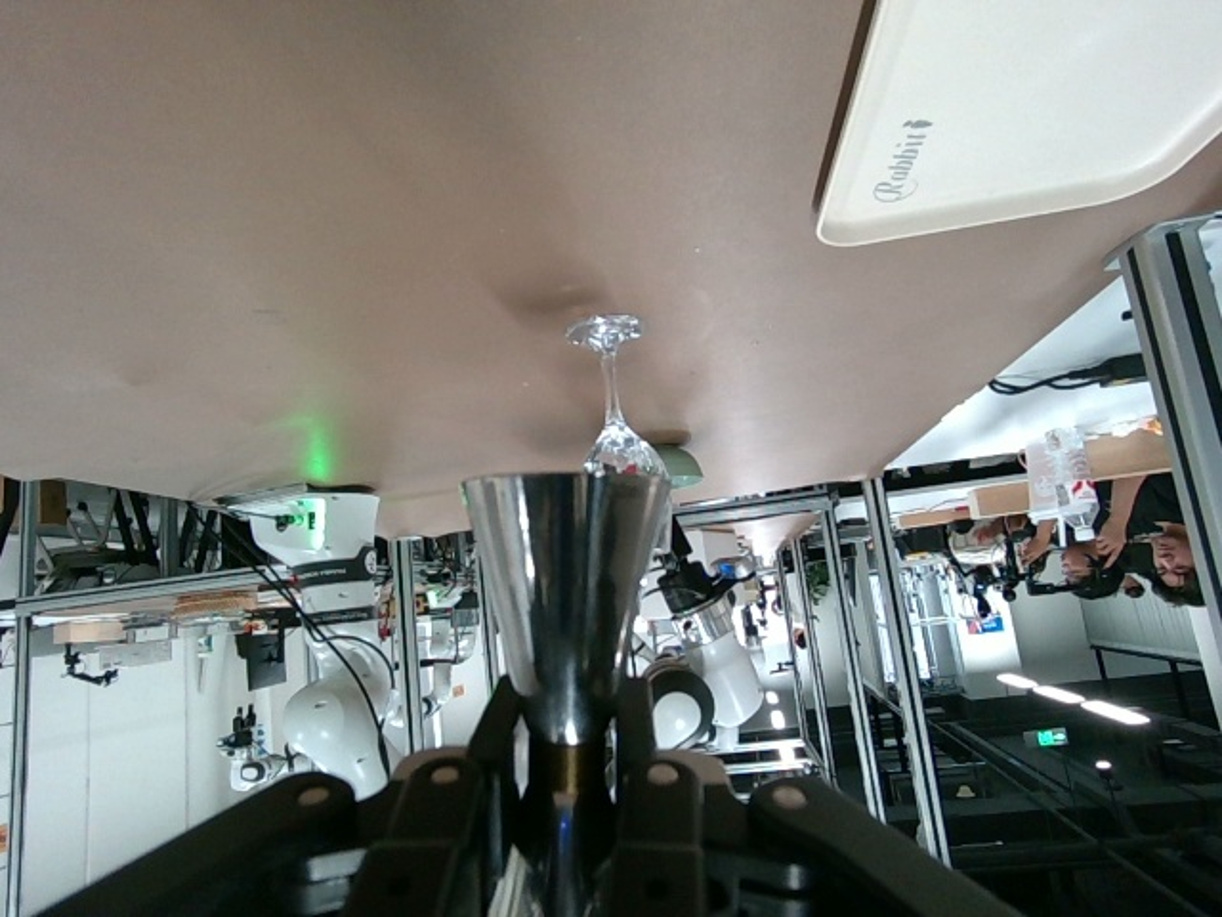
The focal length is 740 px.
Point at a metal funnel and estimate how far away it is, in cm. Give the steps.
Pixel: (566, 539)
Edge pixels: (566, 474), (566, 744)
Span in the image = 744 - 474 = 270 px
True span ~ 4.9 cm
Depth = focal length * true span / span in the image = 740 * 4.9 / 270 = 13.4 cm
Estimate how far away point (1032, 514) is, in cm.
157.7
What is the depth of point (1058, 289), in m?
0.669
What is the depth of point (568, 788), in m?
0.131
